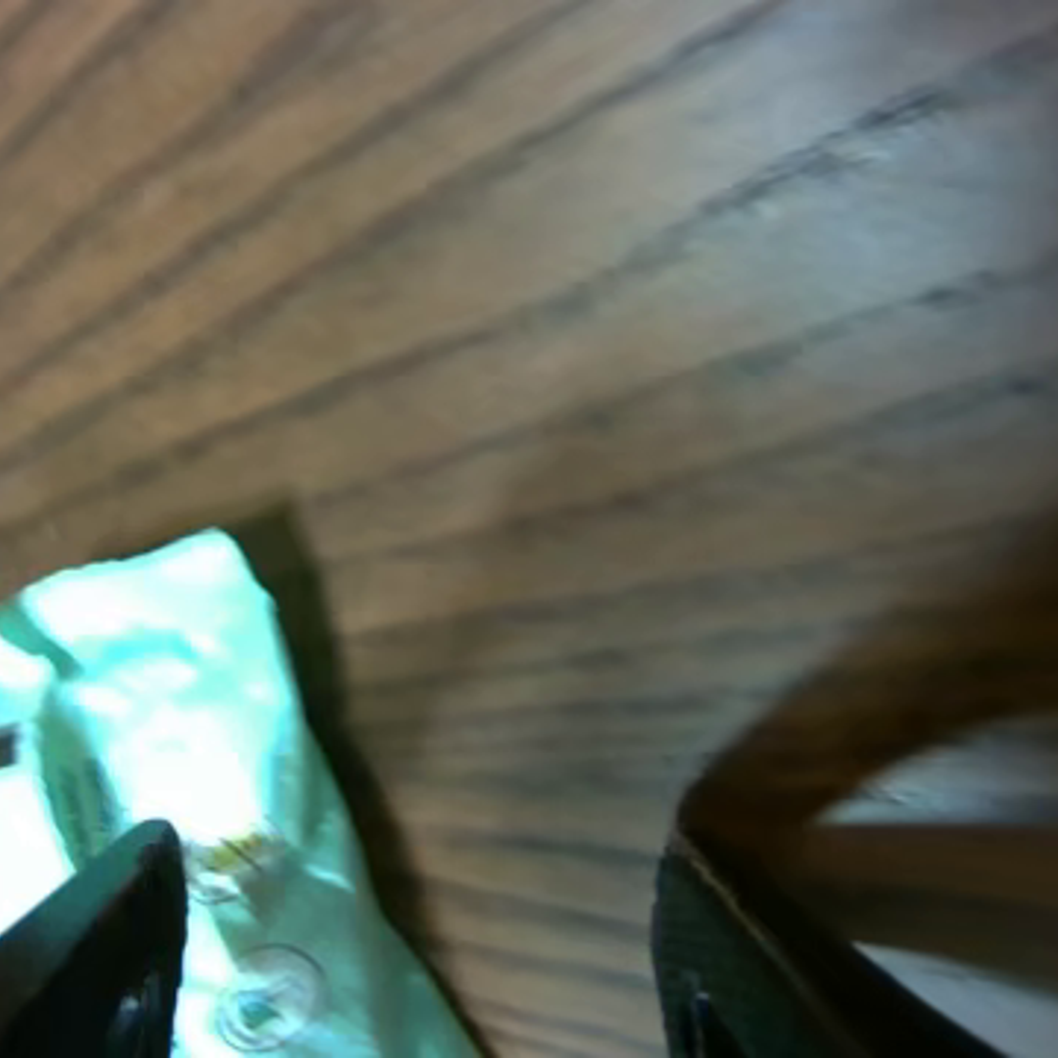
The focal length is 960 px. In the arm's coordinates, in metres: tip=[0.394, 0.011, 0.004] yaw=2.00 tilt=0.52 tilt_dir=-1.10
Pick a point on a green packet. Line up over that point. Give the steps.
Green packet: pixel (104, 718)
Going straight down, the gripper lands at: (491, 774)
Error right in the picture ≈ -0.051 m
Error up in the picture ≈ -0.005 m (measured parallel to the ground, though from here the point appears above the landing spot)
Picture right, in the arm's axes = (cos(yaw), sin(yaw)) = (cos(2.00), sin(2.00)) = (-0.416, 0.909)
Picture up, in the arm's axes = (-sin(yaw), cos(yaw)) = (-0.909, -0.416)
Move = error right × picture right + error up × picture up = -0.051 × (-0.416, 0.909) + (-0.005) × (-0.909, -0.416) = (0.026, -0.044) m
Target = tip + move = (0.394, 0.011) + (0.026, -0.044) = (0.420, -0.033) m
Length of the move = √(0.026² + (-0.044)²) = 0.051 m
Lined up already (within 0.02 m)? 0.051 ≥ 0.02, so no
